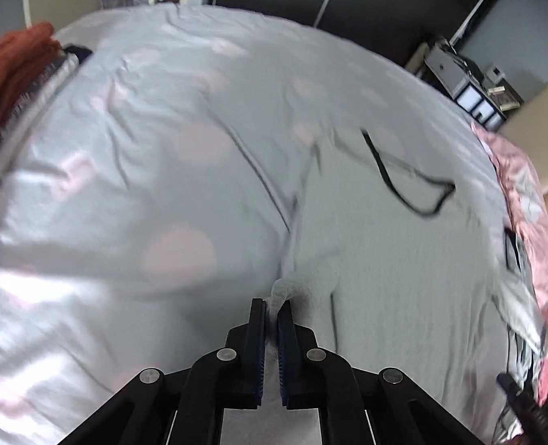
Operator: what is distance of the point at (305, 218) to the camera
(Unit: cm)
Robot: 29.0 cm, roughly.
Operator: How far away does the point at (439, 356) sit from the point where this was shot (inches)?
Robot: Close to 10.1 in.
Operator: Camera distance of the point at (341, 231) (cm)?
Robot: 29.9 cm from the camera.
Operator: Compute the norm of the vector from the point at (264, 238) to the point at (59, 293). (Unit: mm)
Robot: I get 239 mm.
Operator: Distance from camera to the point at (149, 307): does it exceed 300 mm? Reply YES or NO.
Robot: NO
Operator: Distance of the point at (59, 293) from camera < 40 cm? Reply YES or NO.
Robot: YES
